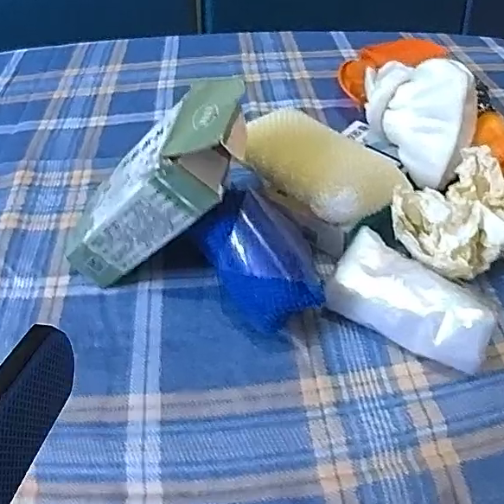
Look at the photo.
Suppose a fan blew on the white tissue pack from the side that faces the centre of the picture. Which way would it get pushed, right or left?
right

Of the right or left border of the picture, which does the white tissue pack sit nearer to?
right

